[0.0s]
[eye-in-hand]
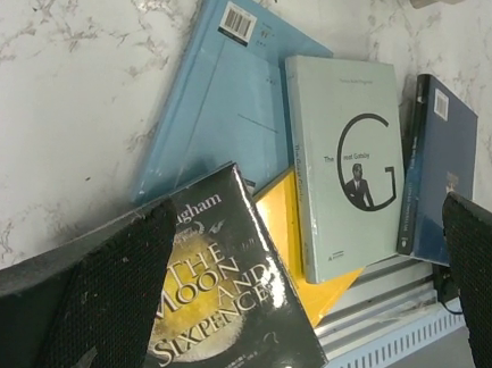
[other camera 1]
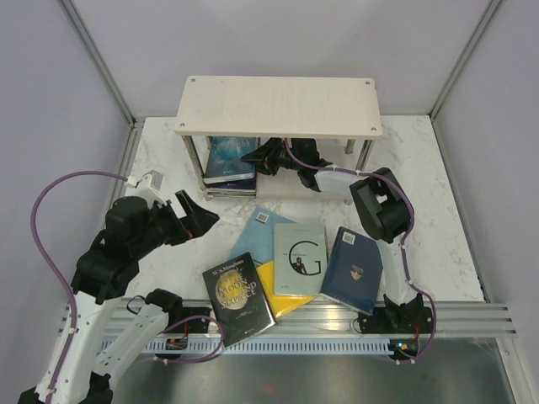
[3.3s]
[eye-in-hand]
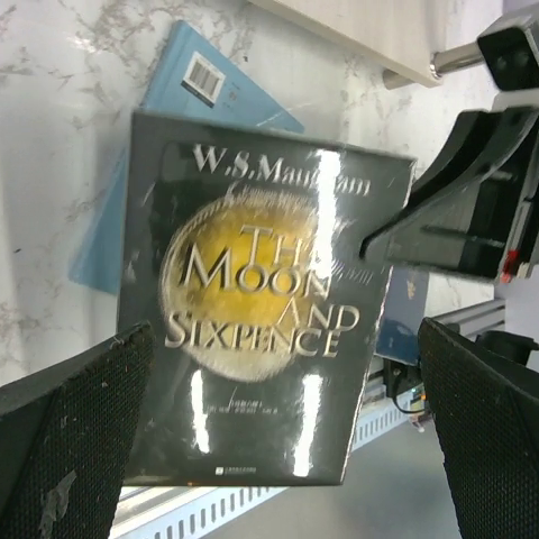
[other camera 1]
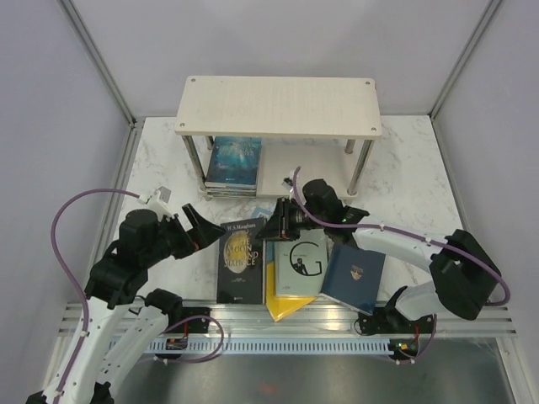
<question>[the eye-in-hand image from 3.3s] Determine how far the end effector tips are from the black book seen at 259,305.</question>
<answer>About 0.101 m</answer>
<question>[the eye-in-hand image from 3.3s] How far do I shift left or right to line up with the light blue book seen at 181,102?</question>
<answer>Left: 0.081 m</answer>
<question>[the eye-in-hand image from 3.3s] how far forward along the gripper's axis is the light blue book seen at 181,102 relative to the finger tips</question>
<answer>About 0.239 m</answer>
